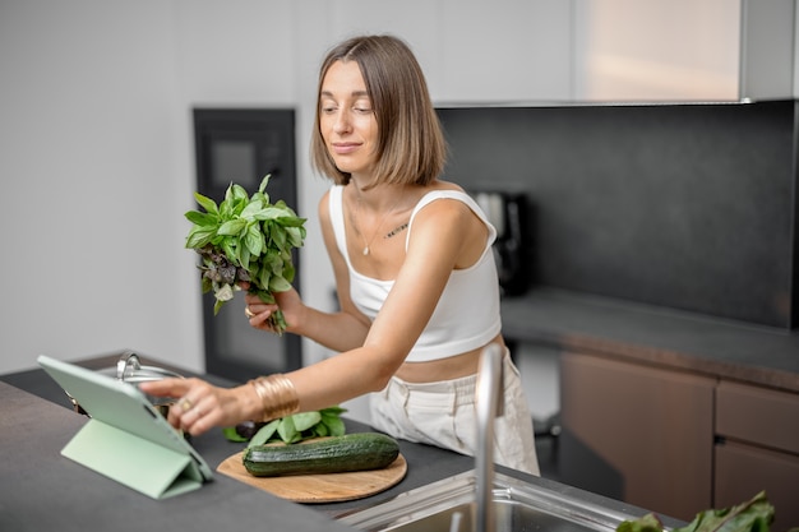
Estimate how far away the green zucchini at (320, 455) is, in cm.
185.4
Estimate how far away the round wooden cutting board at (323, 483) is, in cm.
181.8
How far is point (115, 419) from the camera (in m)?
1.35
